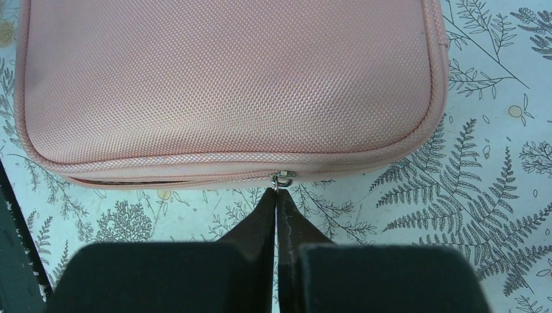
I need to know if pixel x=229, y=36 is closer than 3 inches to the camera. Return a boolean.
false

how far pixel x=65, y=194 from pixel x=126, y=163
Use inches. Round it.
7 inches

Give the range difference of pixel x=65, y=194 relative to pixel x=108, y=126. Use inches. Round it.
5 inches

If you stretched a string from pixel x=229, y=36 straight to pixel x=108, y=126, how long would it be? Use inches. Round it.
3 inches

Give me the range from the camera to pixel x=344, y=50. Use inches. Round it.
5 inches

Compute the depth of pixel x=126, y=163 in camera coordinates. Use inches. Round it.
5 inches

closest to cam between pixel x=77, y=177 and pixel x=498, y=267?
pixel x=77, y=177

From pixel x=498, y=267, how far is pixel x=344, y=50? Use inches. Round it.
7 inches

